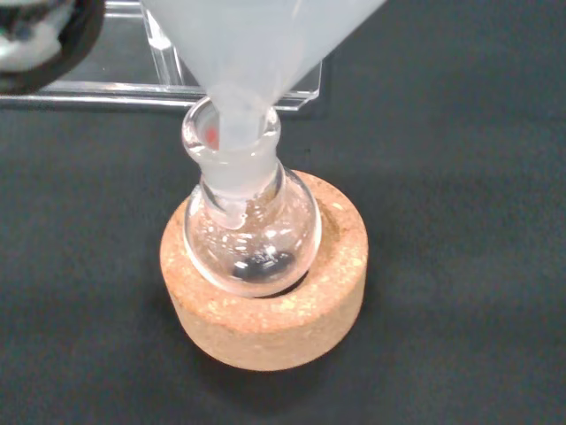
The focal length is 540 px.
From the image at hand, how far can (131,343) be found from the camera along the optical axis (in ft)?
0.820

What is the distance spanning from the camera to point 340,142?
32.3cm

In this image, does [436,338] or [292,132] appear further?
[292,132]

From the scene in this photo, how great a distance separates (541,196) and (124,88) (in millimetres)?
261

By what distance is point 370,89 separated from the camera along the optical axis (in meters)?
0.352

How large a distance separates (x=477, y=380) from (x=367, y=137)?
0.496ft

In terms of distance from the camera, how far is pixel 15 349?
25.6 cm

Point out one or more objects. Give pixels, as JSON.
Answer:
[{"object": "round-bottom flask", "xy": [251, 225]}]

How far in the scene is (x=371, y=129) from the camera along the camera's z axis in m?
0.329

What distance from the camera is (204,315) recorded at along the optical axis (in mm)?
226

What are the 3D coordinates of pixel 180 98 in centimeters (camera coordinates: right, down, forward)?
(-6.8, -7.5, 35.2)

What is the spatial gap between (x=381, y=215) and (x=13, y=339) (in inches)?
7.57

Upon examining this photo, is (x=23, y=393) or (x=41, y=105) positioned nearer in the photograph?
(x=23, y=393)

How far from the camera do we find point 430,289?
0.857ft

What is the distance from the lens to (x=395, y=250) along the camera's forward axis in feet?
0.905

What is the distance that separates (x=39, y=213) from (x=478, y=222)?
0.237 meters

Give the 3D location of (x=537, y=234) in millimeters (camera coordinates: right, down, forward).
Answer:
(129, 11, 279)
